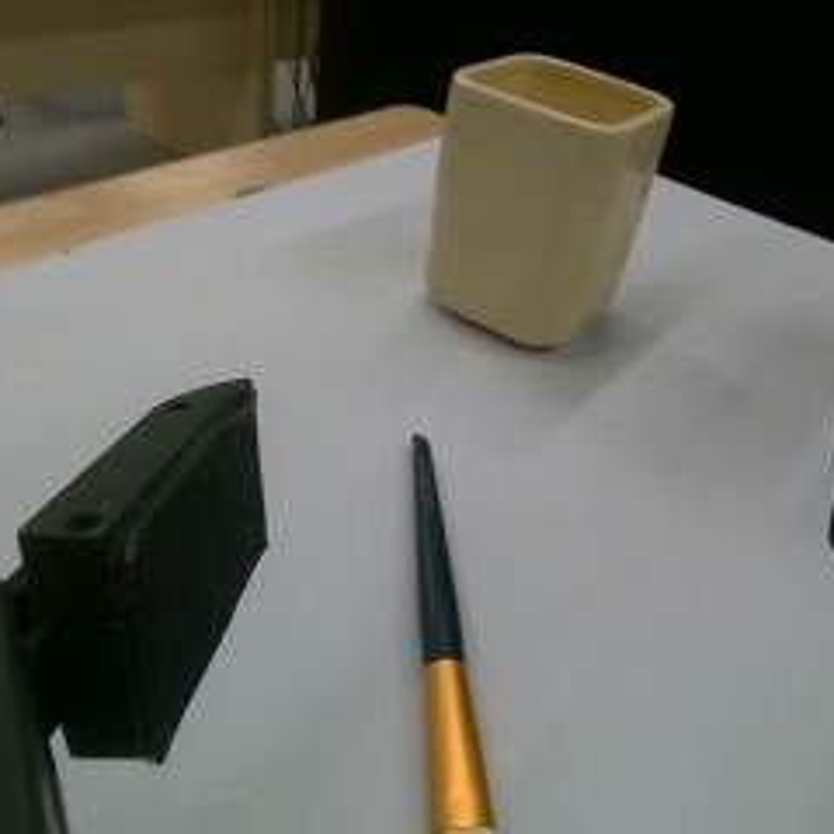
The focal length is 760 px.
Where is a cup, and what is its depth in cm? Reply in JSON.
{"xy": [550, 126], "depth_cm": 29.7}
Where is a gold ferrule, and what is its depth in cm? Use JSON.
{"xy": [453, 752], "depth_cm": 19.4}
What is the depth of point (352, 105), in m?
1.371
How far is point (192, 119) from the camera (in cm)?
195.1
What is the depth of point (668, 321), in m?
0.407
